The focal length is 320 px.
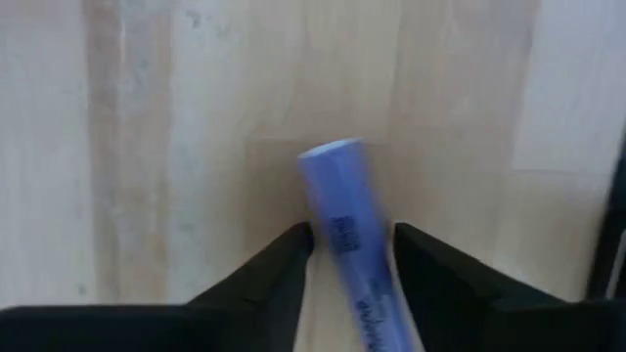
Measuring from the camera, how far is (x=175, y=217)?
0.091 m

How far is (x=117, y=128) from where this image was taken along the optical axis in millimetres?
84

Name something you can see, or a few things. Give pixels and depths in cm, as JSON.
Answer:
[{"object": "purple marker", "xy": [349, 225], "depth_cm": 9.1}]

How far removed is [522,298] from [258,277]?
51 millimetres

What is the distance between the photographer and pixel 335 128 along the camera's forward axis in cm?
8.8

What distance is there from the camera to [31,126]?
8.2 cm

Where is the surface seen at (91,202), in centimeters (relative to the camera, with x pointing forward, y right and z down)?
(8.8, -6.3, 0.7)

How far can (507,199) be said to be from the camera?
96 millimetres

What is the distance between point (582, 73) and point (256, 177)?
0.096m

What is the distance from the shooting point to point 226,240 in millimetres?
93

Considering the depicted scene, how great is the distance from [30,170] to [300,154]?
73mm

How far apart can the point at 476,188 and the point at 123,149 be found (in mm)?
101

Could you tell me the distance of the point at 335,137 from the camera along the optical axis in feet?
0.291

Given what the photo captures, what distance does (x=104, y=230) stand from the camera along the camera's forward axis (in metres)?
0.090

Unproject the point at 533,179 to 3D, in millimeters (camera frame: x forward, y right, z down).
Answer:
(95, 66, 0)
